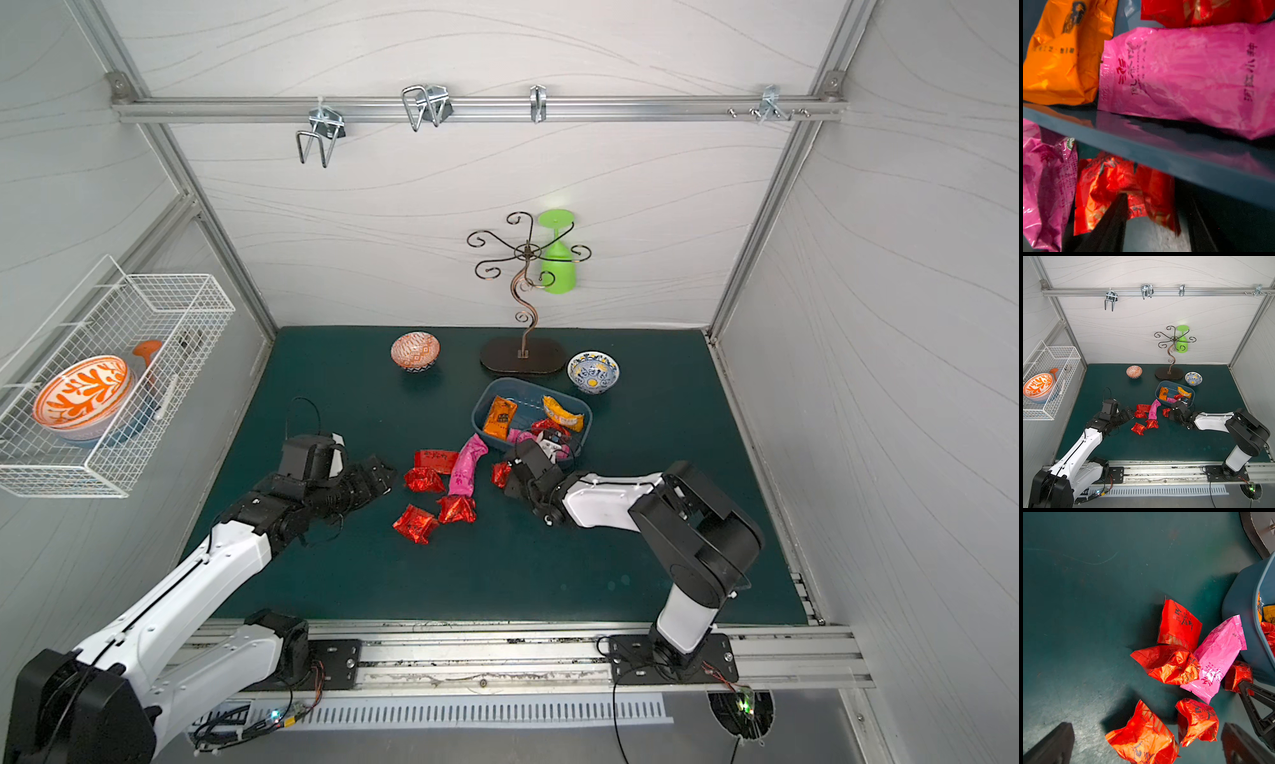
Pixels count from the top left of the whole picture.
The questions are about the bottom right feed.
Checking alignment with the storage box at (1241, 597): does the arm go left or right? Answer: right
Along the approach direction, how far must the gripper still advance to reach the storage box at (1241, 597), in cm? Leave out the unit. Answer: 19.3
